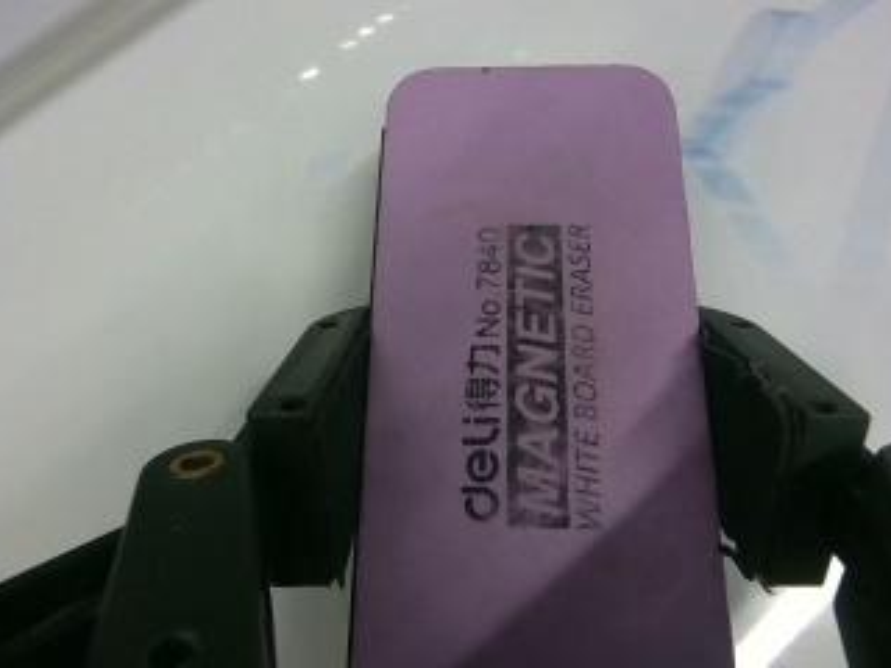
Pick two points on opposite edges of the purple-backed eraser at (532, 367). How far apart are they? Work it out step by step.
True size ≈ 4.5 cm
Edge pixels: (371, 367), (700, 367)
Size in the image = 700 - 371 = 329 px
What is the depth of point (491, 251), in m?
0.09
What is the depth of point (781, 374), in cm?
7.2
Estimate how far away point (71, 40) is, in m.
0.15
